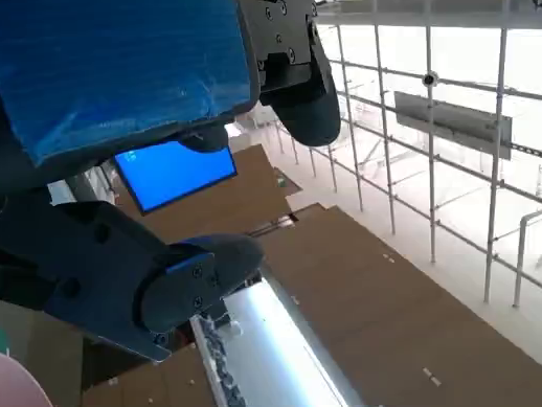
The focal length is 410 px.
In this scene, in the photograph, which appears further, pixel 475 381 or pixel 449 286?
pixel 449 286

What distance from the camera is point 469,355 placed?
219.8cm

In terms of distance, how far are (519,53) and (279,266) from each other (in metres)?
2.165

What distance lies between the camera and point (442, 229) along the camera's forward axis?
3.551m

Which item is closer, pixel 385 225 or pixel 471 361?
pixel 471 361

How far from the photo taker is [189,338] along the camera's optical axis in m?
2.859

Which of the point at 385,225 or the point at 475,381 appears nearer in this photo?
the point at 475,381

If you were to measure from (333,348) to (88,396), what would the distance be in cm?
158.9

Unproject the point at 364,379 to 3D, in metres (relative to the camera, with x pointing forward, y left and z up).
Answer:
(2.213, -0.513, -0.966)

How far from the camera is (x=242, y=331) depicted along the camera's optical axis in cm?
296.8

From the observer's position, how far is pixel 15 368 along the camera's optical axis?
321 mm

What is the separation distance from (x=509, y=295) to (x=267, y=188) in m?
2.061

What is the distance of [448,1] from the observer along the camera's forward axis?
287.1 centimetres

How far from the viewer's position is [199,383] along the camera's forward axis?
2484 millimetres

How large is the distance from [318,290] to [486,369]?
3.803 ft

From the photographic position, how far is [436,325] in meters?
2.418

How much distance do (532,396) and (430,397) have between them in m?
0.454

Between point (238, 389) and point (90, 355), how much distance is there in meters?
1.148

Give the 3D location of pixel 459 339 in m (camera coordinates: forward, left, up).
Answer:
(2.301, -1.068, -0.771)

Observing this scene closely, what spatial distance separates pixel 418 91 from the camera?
3504mm

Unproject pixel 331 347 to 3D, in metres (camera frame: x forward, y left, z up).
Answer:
(2.461, -0.365, -0.879)
